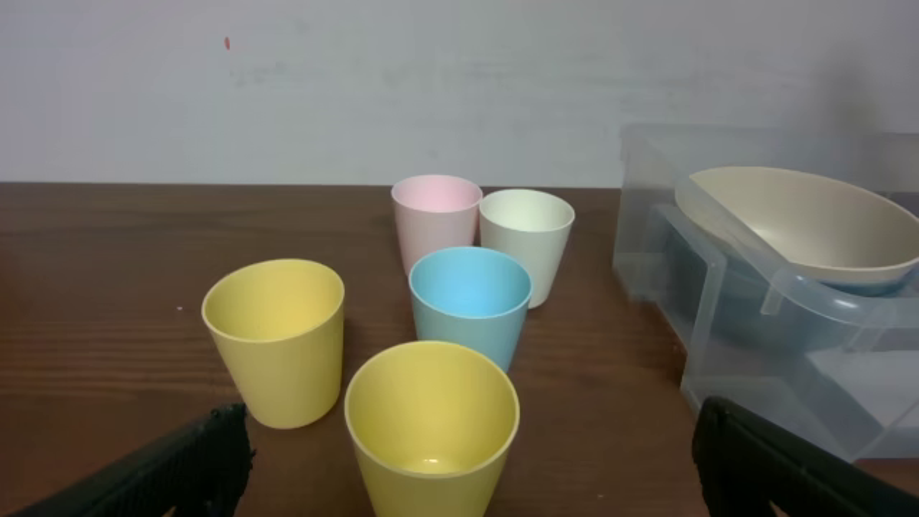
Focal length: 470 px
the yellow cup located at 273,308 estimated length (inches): 3.9
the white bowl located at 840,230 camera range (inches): 15.7
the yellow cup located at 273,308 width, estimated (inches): 2.6
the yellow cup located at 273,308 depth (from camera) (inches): 11.5
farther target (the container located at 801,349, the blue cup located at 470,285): blue cup
